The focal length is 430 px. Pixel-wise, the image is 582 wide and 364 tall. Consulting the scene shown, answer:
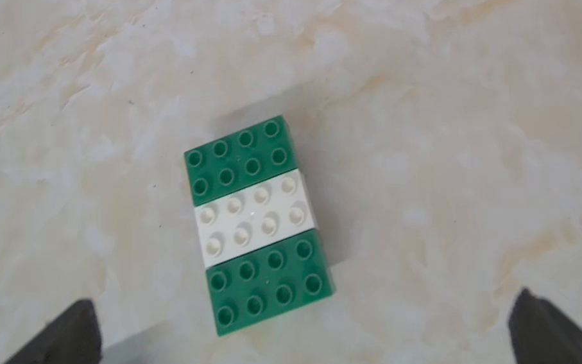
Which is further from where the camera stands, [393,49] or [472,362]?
[393,49]

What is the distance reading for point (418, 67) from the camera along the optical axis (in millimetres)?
288

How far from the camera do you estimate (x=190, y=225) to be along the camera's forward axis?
30.2 cm

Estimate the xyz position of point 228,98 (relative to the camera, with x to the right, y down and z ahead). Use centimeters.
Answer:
(-4.5, -5.9, 31.4)

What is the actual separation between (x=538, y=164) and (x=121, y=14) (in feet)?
1.081

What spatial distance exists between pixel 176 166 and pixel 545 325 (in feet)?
0.855

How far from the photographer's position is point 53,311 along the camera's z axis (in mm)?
311

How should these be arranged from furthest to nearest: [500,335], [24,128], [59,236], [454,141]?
[24,128]
[59,236]
[454,141]
[500,335]

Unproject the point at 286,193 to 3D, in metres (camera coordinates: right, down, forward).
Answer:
(-0.002, 0.004, 0.248)

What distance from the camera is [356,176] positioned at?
0.934 feet

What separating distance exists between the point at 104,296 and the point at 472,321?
0.229m

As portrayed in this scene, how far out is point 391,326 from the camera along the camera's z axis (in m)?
0.267

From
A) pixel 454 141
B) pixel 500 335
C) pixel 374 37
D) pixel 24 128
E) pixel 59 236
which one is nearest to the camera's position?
pixel 500 335

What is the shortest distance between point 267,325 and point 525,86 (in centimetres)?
21.7

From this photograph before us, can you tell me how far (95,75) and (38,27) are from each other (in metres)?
0.078

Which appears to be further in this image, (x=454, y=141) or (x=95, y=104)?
(x=95, y=104)

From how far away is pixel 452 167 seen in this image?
0.274 metres

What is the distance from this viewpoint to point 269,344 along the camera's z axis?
0.280 meters

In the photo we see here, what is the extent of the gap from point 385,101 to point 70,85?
24.6cm

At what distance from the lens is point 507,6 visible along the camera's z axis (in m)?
0.282

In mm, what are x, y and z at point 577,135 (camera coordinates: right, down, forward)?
(179, -28, 261)

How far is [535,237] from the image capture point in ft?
0.847

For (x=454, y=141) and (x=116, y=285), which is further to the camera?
(x=116, y=285)
